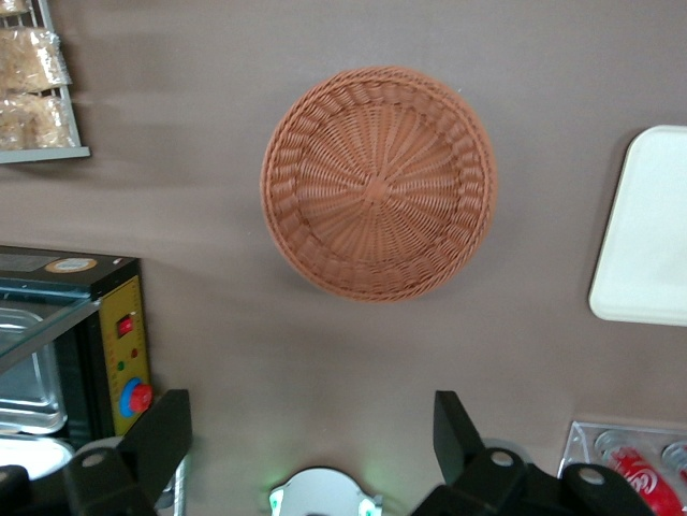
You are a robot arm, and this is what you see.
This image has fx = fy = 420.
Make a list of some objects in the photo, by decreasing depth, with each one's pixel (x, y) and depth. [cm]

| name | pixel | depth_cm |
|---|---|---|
| red soda can | [617, 452] | 63.6 |
| clear plastic container | [641, 455] | 62.6 |
| clear plastic container | [30, 390] | 60.3 |
| white plastic tray | [641, 273] | 58.0 |
| round wicker basket | [380, 183] | 55.5 |
| black and yellow oven | [74, 363] | 54.2 |
| clear plastic food bag | [45, 120] | 53.3 |
| clear plastic food bag | [31, 60] | 51.1 |

